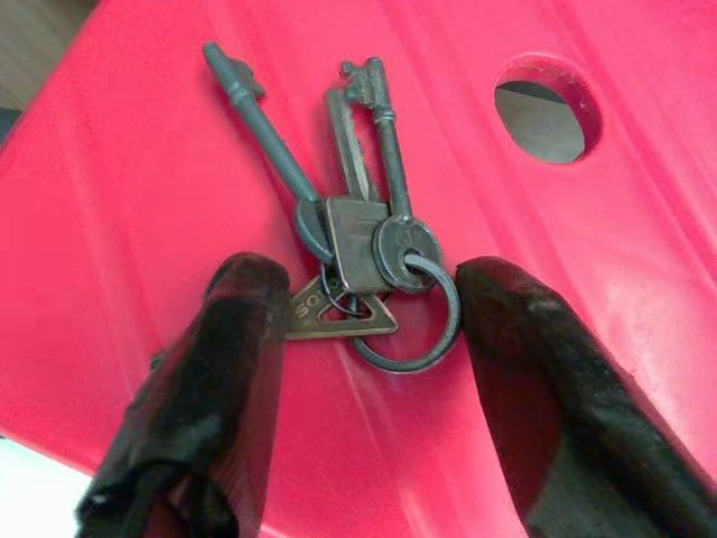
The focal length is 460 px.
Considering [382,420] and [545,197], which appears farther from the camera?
[545,197]

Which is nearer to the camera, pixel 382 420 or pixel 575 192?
pixel 382 420

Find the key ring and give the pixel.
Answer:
[409, 325]

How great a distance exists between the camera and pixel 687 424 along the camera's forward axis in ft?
0.339

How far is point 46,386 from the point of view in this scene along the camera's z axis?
9.0 centimetres

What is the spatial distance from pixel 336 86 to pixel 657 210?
91 mm

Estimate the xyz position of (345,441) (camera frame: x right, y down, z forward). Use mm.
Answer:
(-3, 38, 95)

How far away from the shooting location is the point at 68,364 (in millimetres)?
92

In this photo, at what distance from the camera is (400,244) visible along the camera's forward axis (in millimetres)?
106

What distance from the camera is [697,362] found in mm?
108

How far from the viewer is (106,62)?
11.4 centimetres

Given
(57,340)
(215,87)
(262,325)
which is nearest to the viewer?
(262,325)

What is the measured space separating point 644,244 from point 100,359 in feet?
0.432

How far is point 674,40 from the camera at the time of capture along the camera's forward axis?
13.2cm

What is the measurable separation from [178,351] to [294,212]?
0.177 ft

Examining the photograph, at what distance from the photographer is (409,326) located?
4.05 inches

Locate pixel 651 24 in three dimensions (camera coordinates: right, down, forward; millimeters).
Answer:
(86, -71, 133)

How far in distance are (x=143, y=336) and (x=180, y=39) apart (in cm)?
7.8
